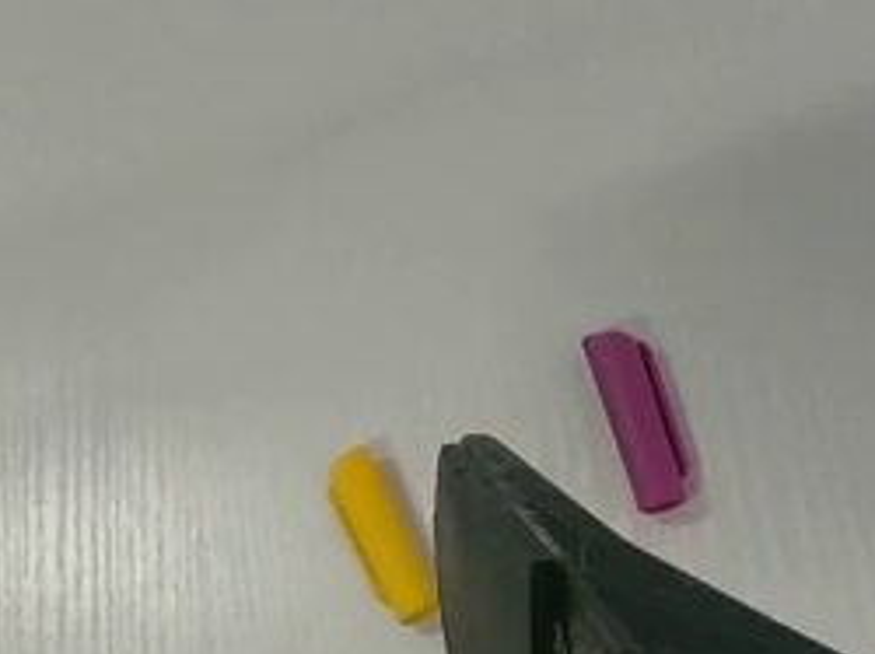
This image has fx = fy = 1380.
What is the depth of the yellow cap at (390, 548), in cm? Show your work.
Physical size ≈ 4.1 cm
Edge pixels: (347, 456), (422, 618)
Apparent size = √((422 - 347)² + (618 - 456)²) = 179 px
Distance = focal length × physical size / apparent size = 1380 × 4.1 / 179 = 31.6 cm
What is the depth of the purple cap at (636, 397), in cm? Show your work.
Physical size ≈ 4.3 cm
Edge pixels: (612, 328), (676, 510)
Apparent size = √((676 - 612)² + (510 - 328)²) = 193 px
Distance = focal length × physical size / apparent size = 1380 × 4.3 / 193 = 30.7 cm
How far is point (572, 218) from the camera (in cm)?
33.4
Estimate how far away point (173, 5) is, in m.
0.41
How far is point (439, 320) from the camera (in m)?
0.34
